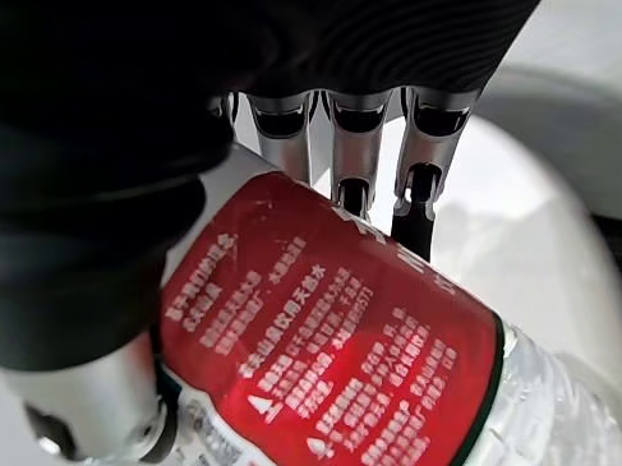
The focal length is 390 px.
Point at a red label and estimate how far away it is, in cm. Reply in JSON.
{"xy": [333, 350], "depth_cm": 7.6}
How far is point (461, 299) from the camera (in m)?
0.091
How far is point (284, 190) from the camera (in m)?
0.090
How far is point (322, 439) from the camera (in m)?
0.071
